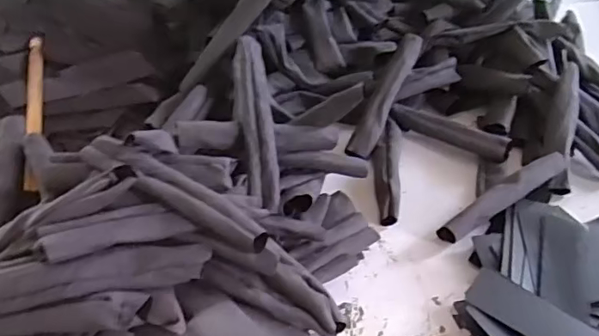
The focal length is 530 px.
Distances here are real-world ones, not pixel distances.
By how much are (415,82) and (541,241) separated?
0.274m

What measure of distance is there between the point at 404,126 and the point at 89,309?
1.529 feet

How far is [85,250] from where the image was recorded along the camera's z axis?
1.387ft

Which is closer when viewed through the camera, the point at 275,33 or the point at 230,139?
the point at 230,139

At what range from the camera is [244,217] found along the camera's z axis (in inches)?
17.62

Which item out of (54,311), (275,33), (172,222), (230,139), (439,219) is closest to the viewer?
(54,311)

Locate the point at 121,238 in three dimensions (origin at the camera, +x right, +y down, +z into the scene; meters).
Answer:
(-0.145, 0.057, 0.437)

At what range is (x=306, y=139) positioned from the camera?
599 mm

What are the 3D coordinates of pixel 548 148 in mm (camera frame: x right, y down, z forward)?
(316, -25, 672)

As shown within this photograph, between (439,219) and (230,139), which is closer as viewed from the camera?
(230,139)

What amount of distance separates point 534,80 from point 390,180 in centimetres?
26.4

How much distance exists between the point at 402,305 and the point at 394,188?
0.141 metres

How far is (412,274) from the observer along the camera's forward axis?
552mm

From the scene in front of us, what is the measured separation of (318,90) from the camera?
75.7 cm

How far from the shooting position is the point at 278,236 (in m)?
0.517

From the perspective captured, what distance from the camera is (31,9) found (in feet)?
2.438

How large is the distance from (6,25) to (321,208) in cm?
49.7

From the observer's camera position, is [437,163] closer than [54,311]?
No

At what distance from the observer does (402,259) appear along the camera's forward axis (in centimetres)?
56.6

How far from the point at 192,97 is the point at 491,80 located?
16.05 inches

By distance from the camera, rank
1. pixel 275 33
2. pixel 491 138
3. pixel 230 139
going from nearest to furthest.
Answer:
pixel 230 139 < pixel 491 138 < pixel 275 33

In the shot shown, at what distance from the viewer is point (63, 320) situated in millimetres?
404

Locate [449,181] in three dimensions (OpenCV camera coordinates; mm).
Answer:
(186, 17, 660)
